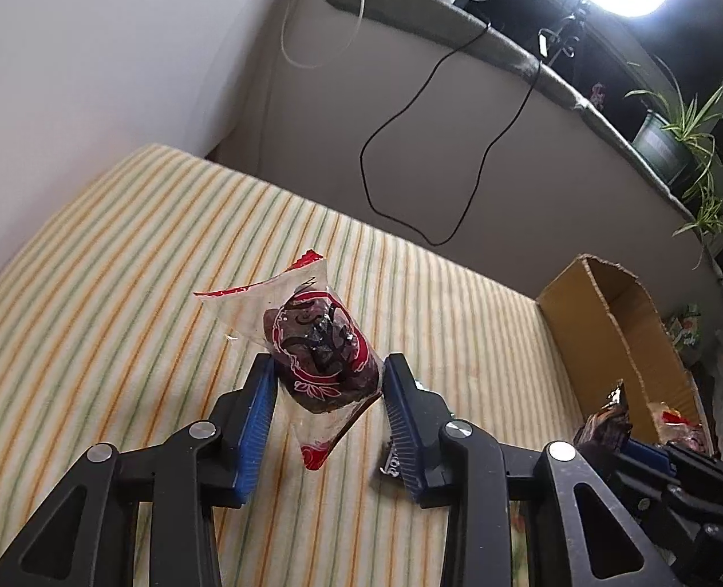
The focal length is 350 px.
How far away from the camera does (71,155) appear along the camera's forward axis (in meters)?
0.15

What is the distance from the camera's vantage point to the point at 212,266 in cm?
17.4

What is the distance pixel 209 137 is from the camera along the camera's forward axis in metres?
0.41

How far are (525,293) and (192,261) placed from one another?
703mm

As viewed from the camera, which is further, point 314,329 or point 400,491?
point 400,491

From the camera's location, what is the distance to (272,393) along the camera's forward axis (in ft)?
0.35

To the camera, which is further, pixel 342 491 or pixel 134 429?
pixel 342 491

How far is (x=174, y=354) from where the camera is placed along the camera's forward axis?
137 mm

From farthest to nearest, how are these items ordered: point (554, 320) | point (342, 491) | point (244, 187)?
point (554, 320), point (244, 187), point (342, 491)

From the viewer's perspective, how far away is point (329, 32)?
0.39 m

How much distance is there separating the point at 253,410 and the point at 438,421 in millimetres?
48

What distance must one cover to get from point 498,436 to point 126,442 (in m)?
0.19

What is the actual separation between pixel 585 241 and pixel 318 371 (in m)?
0.69

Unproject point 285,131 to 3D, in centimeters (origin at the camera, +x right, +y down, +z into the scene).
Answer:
(-11.6, -25.2, 49.9)

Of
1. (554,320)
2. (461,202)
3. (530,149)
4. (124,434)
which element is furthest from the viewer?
(461,202)

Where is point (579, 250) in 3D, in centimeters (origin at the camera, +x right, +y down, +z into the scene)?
(45.1, -8.1, 62.1)

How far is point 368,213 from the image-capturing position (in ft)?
1.91

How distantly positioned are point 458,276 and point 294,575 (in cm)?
22.9

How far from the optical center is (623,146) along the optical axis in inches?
17.80

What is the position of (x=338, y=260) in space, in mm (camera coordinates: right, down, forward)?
(-14, -20, 218)

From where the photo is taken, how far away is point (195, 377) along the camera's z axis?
0.446 ft

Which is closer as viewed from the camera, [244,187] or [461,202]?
[244,187]

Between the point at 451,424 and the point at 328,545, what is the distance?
86 millimetres
